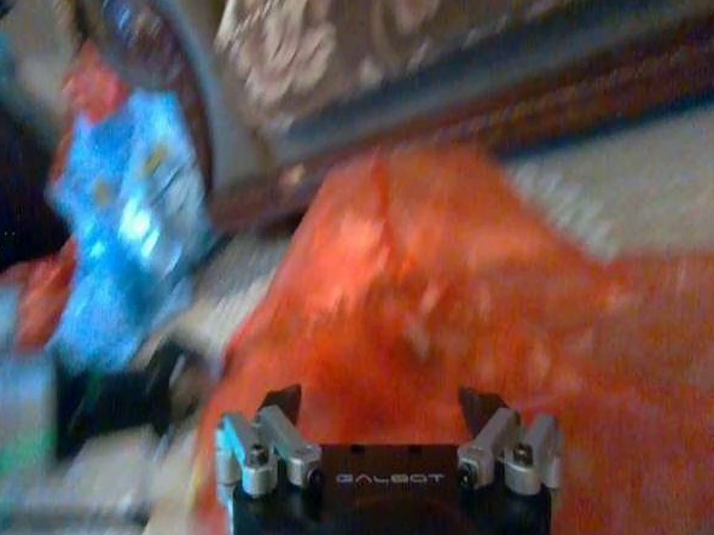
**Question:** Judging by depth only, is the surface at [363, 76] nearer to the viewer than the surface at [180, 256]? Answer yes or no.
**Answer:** Yes

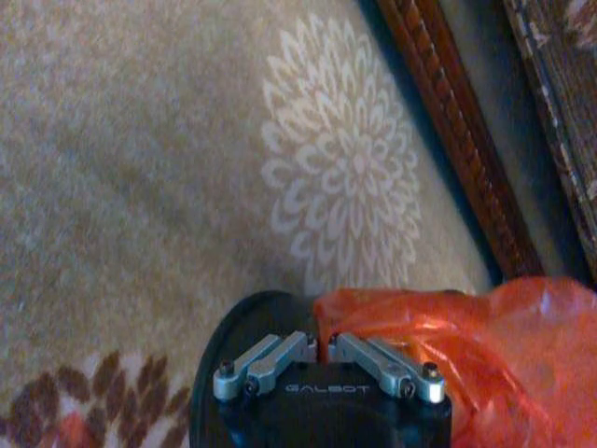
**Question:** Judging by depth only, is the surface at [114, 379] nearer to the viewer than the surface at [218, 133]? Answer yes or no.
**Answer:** Yes

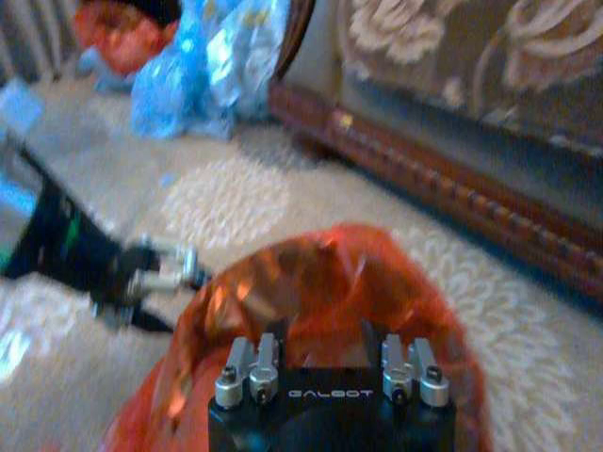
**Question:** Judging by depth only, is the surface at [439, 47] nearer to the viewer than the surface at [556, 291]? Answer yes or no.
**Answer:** Yes

